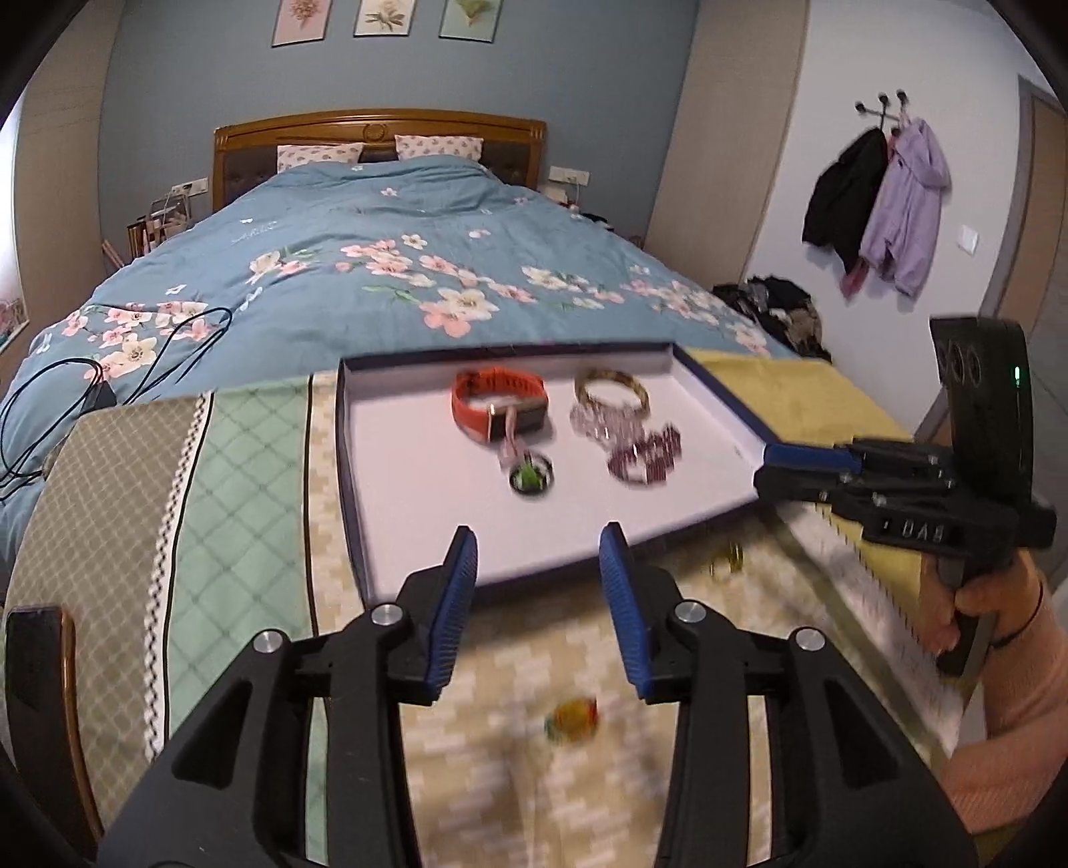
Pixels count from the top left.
The orange watch: how wide, in centimetres?
Answer:
6.3cm
How far is the white tray at (417, 477) to the orange watch at (484, 423), in centimetres?
Answer:
5.4cm
